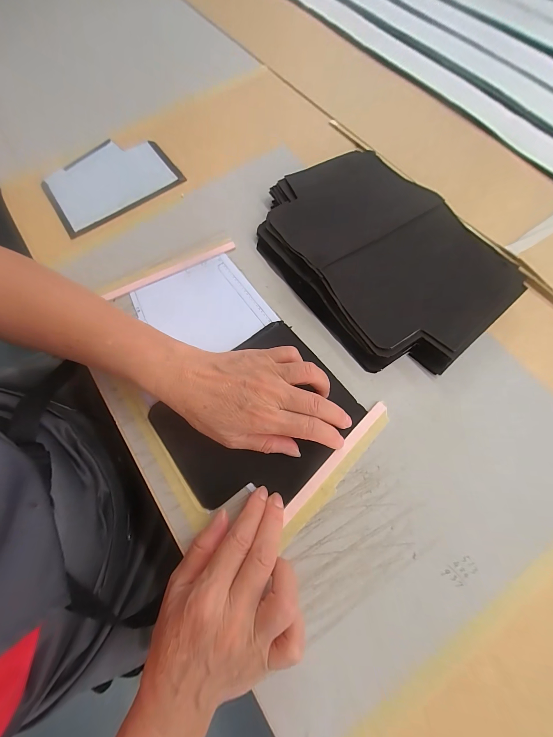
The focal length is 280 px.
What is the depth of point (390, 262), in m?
0.29
